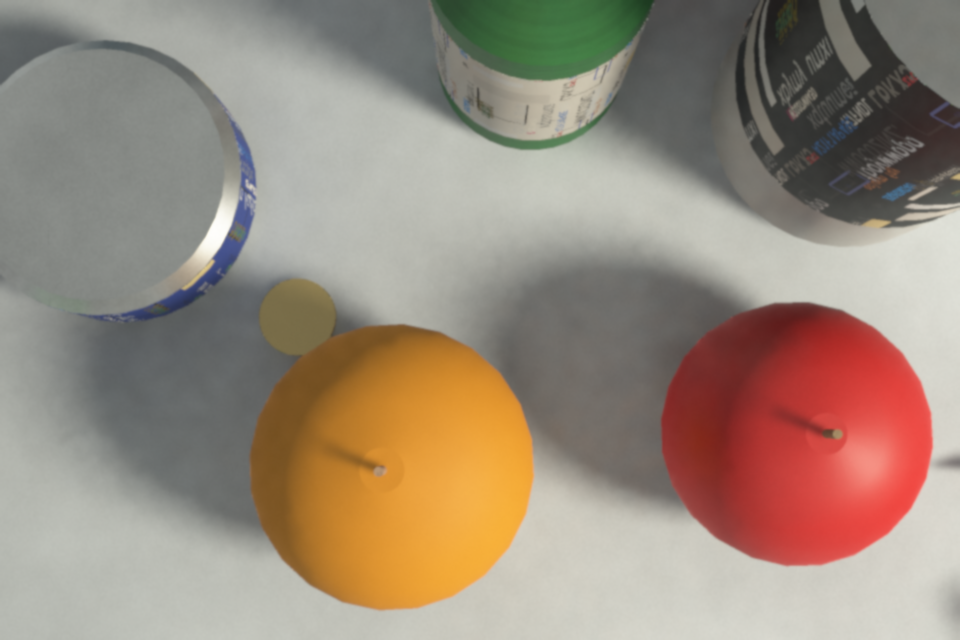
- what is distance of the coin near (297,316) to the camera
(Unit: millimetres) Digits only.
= 400
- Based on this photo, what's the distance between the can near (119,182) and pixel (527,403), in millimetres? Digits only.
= 145
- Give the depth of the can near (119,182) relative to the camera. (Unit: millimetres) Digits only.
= 371
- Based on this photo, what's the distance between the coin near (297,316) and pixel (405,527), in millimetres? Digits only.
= 103
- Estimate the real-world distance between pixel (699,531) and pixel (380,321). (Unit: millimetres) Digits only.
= 124
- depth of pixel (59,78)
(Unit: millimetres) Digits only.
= 374
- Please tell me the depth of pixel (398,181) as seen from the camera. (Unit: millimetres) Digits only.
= 406
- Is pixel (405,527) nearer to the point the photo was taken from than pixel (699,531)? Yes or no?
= yes
